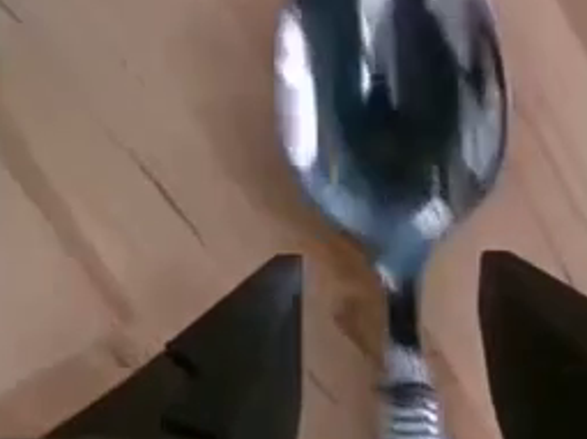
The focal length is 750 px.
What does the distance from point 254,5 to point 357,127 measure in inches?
1.10

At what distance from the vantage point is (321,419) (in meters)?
0.139

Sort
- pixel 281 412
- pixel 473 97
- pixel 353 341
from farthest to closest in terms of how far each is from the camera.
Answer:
pixel 353 341 > pixel 473 97 > pixel 281 412

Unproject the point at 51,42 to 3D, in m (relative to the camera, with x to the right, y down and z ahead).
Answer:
(-0.042, -0.031, 0.131)

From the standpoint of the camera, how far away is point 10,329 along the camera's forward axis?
147 millimetres

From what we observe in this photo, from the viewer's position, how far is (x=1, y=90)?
13.5cm

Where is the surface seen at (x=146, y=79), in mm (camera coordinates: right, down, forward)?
(-25, -24, 129)

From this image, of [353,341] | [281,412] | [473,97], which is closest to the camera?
[281,412]

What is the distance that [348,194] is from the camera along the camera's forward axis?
0.383 feet

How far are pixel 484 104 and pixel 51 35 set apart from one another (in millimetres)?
75

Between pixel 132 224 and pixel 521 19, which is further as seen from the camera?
pixel 132 224

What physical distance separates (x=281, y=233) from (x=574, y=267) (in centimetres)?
4.9

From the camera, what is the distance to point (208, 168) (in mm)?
131

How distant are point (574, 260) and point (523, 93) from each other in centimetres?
2.9

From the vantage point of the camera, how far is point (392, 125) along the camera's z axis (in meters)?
0.114

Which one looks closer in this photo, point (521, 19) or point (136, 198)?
point (521, 19)

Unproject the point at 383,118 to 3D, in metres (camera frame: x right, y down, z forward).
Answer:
(0.014, -0.016, 0.113)

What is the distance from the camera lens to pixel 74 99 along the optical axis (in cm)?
13.2

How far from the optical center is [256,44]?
12.3 centimetres

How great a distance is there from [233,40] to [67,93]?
0.105 ft

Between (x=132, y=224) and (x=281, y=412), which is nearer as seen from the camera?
(x=281, y=412)

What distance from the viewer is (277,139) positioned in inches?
4.99

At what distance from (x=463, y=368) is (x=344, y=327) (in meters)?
0.022
